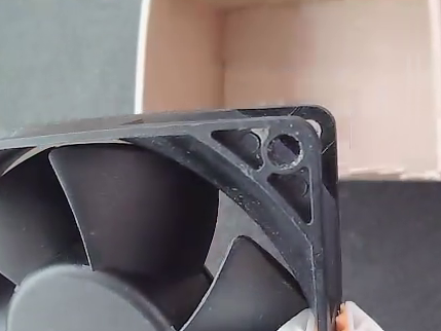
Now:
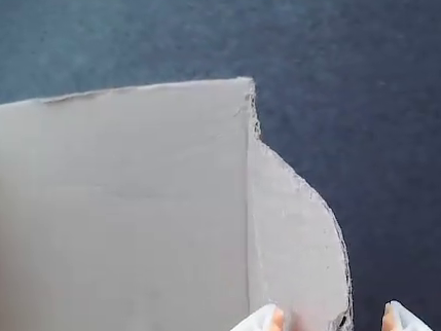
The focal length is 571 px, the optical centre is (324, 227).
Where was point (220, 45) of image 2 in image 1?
out of view
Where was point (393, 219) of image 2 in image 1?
out of view
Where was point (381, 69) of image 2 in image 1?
out of view
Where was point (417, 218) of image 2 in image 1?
out of view
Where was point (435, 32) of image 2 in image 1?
out of view
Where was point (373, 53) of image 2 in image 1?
out of view
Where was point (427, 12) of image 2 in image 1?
out of view
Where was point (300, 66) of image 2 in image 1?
out of view
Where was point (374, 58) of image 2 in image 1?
out of view
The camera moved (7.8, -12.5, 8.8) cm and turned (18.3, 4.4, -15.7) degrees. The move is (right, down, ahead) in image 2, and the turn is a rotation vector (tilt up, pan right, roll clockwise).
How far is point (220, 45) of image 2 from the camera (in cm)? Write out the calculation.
Same point in image 1: out of view, so can't triangulate
Depth ≈ 37.2 cm
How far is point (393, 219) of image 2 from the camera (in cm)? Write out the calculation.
Same point in image 1: out of view, so can't triangulate
Depth ≈ 29.8 cm
